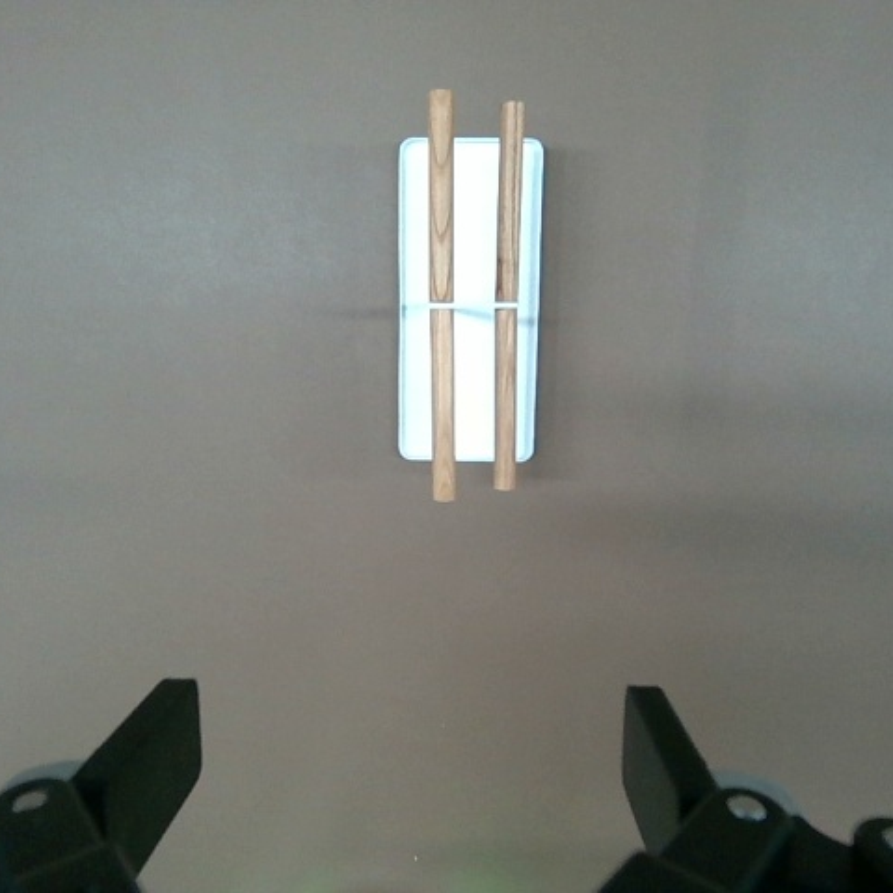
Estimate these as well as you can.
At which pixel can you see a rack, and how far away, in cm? 471,279, 52.6 cm
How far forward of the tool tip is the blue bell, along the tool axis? I can't answer that: there isn't a blue bell in the photo.
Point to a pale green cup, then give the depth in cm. I can't tell, because I don't see any pale green cup.
